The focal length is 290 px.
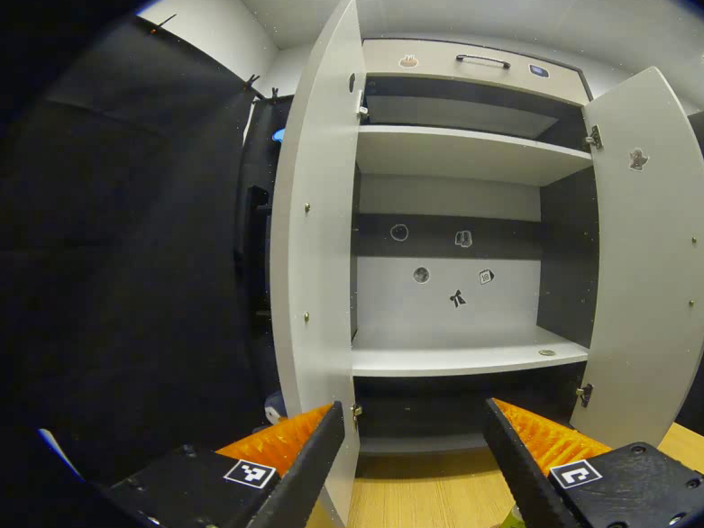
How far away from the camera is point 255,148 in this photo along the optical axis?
3.517ft

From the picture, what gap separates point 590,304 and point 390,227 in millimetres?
497

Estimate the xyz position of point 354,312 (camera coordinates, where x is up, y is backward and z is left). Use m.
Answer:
(-0.125, -0.664, -0.004)

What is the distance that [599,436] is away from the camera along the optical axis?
11.35 inches

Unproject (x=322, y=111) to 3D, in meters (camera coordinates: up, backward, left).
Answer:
(0.164, -0.243, 0.038)

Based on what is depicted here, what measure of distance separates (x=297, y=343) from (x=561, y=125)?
0.730 m

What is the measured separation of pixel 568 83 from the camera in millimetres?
372

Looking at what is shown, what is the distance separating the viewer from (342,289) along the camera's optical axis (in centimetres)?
39.6

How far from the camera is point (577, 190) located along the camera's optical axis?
47.0 centimetres

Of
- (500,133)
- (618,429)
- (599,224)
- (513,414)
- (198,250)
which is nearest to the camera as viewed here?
(513,414)

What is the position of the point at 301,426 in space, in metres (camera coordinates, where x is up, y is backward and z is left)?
(-0.087, -0.121, 0.030)

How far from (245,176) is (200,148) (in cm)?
28.1

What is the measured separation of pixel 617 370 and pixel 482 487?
15.24 inches

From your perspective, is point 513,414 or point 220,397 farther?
point 220,397

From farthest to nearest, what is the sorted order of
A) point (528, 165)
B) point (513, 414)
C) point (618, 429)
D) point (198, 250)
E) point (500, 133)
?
point (198, 250), point (500, 133), point (528, 165), point (618, 429), point (513, 414)

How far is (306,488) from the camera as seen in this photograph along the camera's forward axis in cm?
7.8

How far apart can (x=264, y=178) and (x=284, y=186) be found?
0.980 m

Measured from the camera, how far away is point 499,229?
671 millimetres

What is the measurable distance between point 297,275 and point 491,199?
0.629m

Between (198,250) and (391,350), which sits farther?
(198,250)

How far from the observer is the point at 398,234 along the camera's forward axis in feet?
2.301

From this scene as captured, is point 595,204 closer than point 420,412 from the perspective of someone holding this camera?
Yes

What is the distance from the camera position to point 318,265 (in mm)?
280
